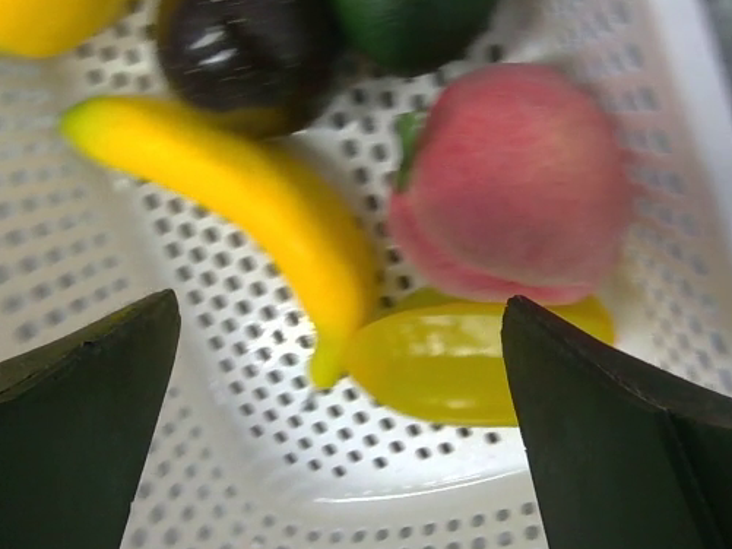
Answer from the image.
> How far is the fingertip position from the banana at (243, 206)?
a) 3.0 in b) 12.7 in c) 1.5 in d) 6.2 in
a) 3.0 in
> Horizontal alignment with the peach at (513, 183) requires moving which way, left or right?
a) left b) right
b) right
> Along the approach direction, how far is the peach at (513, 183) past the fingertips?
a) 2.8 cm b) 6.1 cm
a) 2.8 cm
